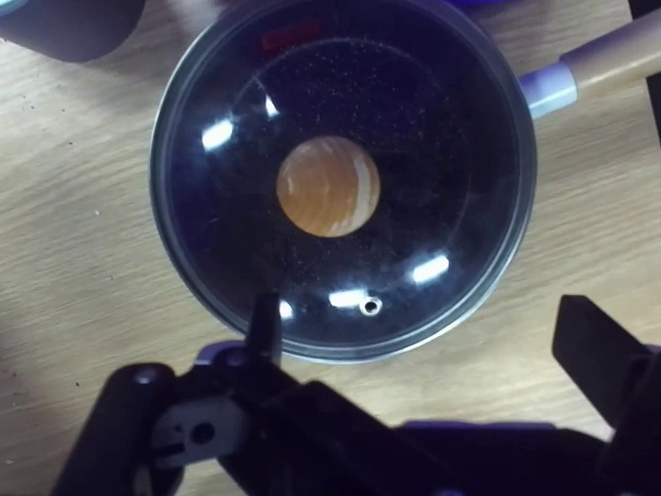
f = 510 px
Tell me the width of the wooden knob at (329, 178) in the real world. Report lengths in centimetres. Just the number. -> 4
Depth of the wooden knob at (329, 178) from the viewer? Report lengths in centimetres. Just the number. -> 18
